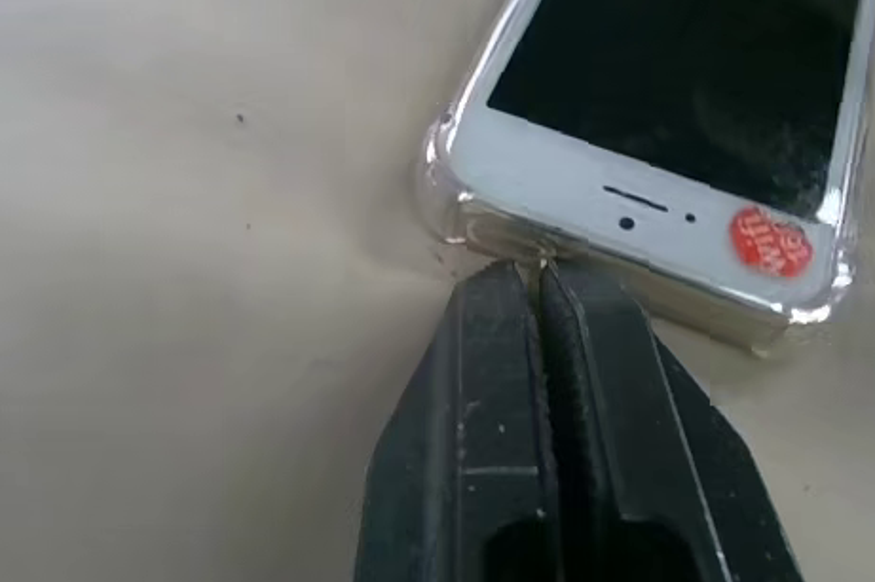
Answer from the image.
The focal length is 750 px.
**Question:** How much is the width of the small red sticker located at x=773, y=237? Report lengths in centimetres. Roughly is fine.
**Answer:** 1

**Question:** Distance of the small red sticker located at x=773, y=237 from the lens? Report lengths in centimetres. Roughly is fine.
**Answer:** 10

